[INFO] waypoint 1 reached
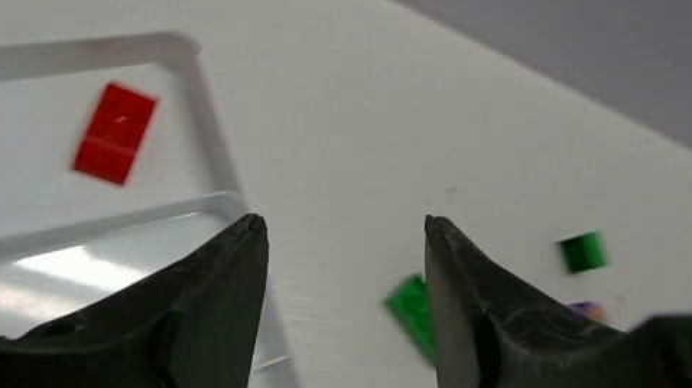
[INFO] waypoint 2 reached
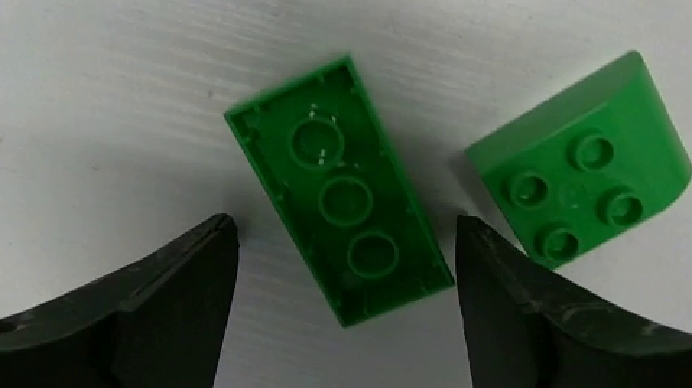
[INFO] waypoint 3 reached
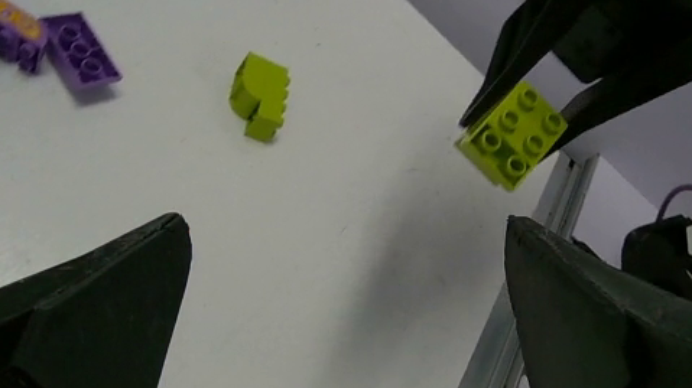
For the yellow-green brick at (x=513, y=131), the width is 0.034 metres.
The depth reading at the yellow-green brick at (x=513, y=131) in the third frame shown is 0.271 metres.
